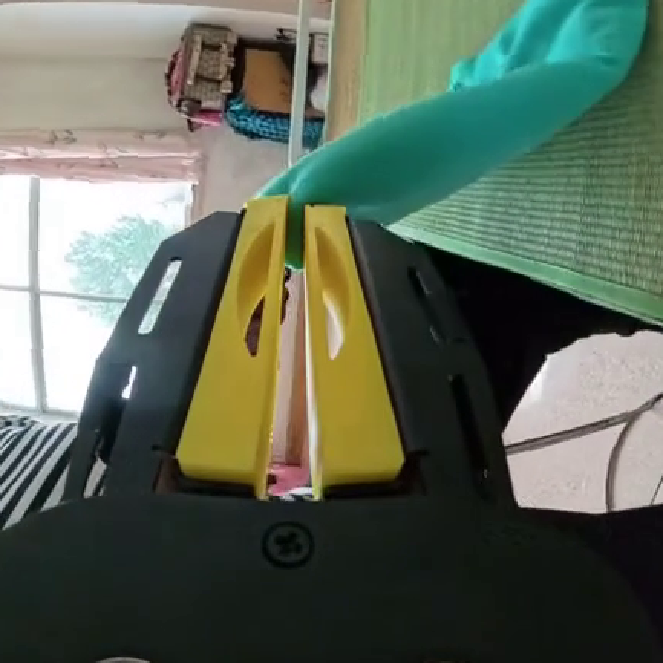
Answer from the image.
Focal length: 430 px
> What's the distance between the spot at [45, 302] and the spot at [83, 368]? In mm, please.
My estimate is 672 mm.
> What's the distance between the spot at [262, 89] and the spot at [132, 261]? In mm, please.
My estimate is 1794 mm.
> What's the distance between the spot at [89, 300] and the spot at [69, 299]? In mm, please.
My estimate is 182 mm.
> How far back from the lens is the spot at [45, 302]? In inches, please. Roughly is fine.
I'd estimate 125 in.
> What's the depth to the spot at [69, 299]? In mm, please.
The spot at [69, 299] sits about 3210 mm away.
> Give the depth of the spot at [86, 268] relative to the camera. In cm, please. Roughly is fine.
Approximately 313 cm.
